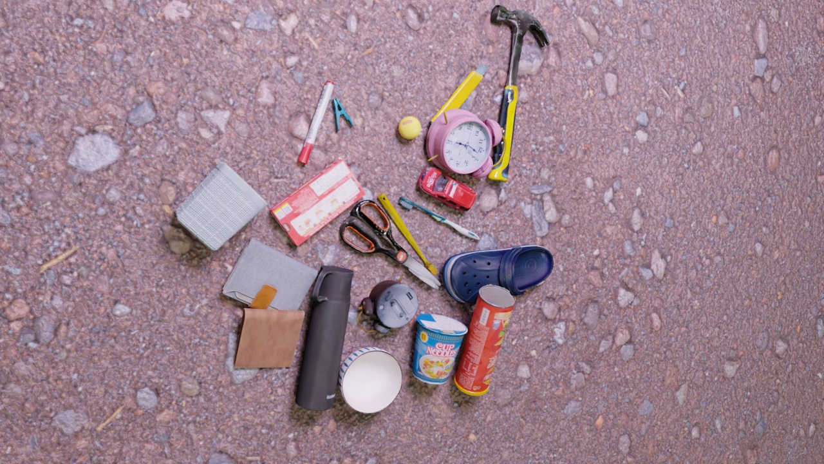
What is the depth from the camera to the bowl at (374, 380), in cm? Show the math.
Edges: (370, 347), (370, 413)
Real size parallel to the image plane ≈ 12.1 cm
Size in pixels = 413 - 347 = 66 px
Focal length ≈ 590 px
Depth = focal length · real size / size in pixels = 590 · 12.1 / 66 = 108.2 cm
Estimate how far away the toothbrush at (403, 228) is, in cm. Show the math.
Edges: (379, 194), (435, 275)
Real size parallel to the image plane ≈ 18.1 cm
Size in pixels = √((435 - 379)² + (275 - 194)²) = 98 px
Depth = focal length · real size / size in pixels = 590 · 18.1 / 98 = 109.0 cm
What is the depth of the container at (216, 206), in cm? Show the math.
Edges: (245, 181), (194, 236)
Real size parallel to the image plane ≈ 11.6 cm
Size in pixels = √((245 - 194)² + (236 - 181)²) = 75 px
Depth = focal length · real size / size in pixels = 590 · 11.6 / 75 = 91.3 cm
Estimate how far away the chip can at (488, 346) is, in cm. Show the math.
Edges: (499, 286), (468, 394)
Real size parallel to the image plane ≈ 21.5 cm
Size in pixels = √((499 - 468)² + (394 - 286)²) = 112 px
Depth = focal length · real size / size in pixels = 590 · 21.5 / 112 = 113.3 cm
